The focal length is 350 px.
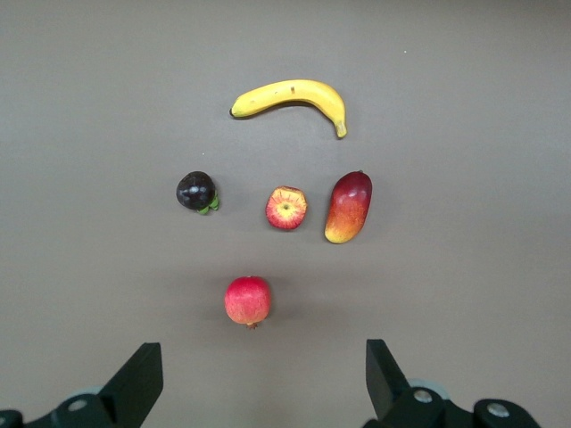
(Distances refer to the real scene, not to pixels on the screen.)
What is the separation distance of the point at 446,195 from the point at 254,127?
1.143ft

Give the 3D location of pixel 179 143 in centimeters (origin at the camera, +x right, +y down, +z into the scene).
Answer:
(-18.2, -12.6, 57.9)

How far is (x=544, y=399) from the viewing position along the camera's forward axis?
636 millimetres

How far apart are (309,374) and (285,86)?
1.632 feet

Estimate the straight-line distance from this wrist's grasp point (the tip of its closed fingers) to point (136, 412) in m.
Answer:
0.060

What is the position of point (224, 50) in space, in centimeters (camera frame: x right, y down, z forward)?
(-10.5, -27.4, 56.3)

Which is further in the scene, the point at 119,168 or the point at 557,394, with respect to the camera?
the point at 557,394

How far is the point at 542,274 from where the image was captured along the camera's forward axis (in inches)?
24.04

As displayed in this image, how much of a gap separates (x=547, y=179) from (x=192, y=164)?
0.612m

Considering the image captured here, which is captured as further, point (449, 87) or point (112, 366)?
point (112, 366)

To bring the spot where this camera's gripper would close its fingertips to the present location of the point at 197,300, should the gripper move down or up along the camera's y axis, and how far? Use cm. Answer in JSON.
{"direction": "down", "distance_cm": 8.4}

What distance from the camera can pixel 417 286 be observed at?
0.610m

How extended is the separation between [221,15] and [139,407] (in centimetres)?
58.8

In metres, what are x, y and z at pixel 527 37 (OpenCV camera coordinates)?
(0.396, -0.298, 0.568)

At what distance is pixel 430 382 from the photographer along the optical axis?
62.9 centimetres

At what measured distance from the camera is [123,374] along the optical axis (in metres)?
0.123

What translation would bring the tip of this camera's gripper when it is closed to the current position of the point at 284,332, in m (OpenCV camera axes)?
(0.003, 0.142, 0.452)

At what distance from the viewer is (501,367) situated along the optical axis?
0.628 metres

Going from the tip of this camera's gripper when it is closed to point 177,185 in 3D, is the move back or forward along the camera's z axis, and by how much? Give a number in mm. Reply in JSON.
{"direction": "forward", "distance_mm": 386}

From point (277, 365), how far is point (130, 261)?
1.042 ft

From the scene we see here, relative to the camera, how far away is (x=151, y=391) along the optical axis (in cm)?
13.9

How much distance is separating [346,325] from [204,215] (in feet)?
1.037

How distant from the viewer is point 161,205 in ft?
1.934

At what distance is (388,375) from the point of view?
0.118 metres
